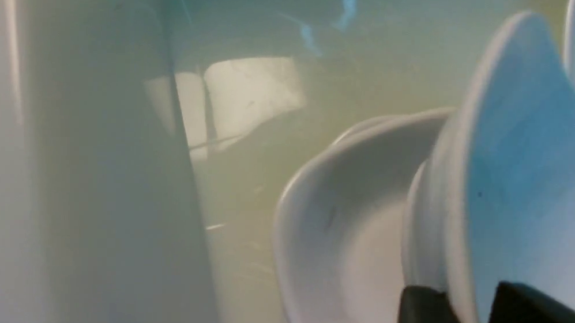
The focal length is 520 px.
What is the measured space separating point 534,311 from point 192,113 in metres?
0.201

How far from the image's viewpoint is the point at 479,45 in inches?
10.64

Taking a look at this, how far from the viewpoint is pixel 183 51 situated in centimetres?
27.6

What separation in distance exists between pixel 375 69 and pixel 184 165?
107mm

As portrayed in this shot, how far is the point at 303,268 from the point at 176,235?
2.40 inches

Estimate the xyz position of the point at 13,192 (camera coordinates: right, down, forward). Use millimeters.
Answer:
(-65, 7, 124)

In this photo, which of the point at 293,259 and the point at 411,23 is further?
the point at 411,23

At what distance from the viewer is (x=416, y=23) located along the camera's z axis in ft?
0.907

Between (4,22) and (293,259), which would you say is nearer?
(4,22)

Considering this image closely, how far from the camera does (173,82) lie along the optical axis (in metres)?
0.269

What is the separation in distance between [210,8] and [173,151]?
0.279 feet

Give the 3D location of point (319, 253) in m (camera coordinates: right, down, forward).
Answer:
(0.013, 0.039, 0.219)

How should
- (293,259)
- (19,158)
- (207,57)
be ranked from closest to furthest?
(19,158)
(293,259)
(207,57)

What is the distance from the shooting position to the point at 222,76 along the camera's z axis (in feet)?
0.885

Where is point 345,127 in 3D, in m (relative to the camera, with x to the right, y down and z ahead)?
(0.028, -0.017, 0.257)

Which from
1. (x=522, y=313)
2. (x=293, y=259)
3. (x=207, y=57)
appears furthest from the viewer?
(x=207, y=57)

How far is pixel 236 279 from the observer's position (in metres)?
0.235

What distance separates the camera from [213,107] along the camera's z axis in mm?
264

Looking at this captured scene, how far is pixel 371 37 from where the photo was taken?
0.274 meters

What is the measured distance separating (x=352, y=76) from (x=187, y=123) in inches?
3.40

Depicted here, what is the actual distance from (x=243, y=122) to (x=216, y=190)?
37 millimetres

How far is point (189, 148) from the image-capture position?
257 mm

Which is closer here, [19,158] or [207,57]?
[19,158]
